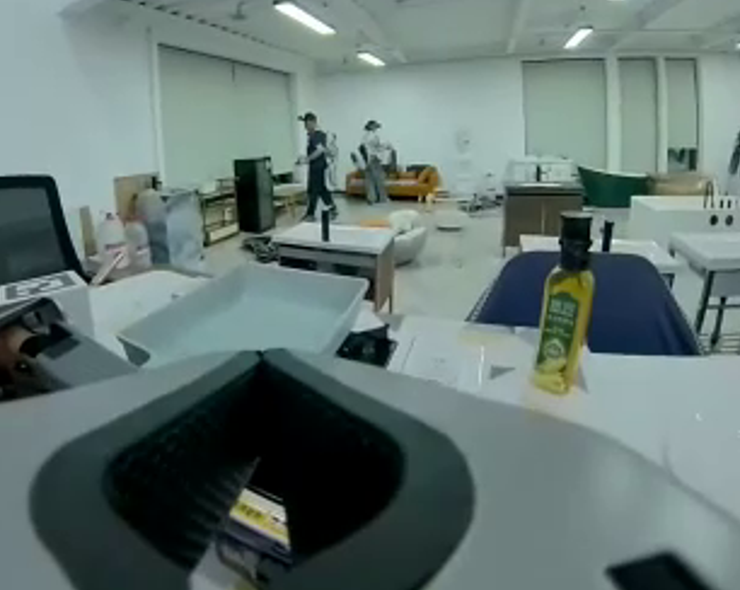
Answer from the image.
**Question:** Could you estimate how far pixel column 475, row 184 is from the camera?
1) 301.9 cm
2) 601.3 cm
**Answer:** 2

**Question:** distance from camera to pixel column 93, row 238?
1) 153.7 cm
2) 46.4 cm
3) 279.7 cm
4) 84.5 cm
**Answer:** 3

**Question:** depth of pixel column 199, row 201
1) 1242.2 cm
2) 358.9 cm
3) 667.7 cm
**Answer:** 2

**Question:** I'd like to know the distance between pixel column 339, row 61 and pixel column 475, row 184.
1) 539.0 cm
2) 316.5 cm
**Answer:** 2

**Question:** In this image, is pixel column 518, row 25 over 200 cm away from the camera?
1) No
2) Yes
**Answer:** 2

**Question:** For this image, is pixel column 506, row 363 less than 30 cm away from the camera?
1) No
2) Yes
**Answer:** 1

